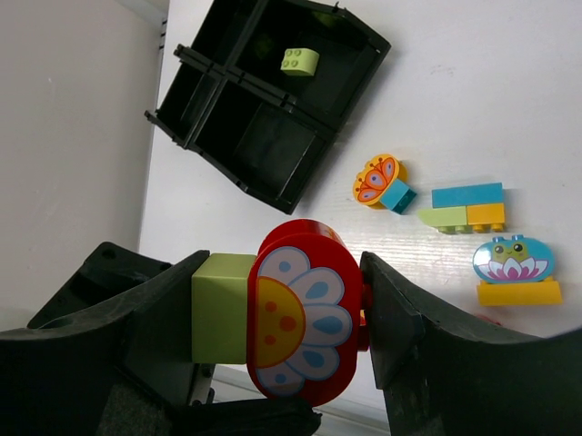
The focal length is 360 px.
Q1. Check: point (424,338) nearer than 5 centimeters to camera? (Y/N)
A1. N

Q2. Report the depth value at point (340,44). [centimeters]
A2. 48.7 centimeters

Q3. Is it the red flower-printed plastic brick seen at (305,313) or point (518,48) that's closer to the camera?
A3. the red flower-printed plastic brick seen at (305,313)

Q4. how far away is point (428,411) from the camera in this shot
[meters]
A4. 0.073 meters

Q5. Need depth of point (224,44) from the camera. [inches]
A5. 24.3 inches

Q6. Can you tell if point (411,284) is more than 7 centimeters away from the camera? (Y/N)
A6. Y

